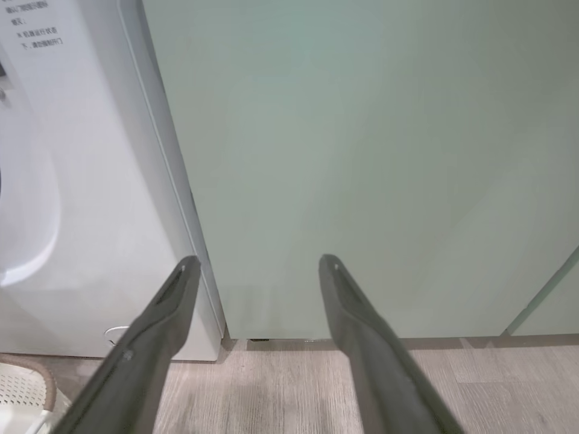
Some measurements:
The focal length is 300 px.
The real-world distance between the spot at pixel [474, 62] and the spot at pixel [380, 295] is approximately 28 cm.
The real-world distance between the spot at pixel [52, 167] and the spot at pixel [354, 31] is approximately 27 cm.
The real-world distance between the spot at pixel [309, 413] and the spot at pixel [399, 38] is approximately 51 cm.
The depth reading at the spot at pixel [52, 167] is 25 cm.
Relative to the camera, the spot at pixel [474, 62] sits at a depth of 23 cm.
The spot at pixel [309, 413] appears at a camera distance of 47 cm.
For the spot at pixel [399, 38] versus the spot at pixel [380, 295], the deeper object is the spot at pixel [380, 295].
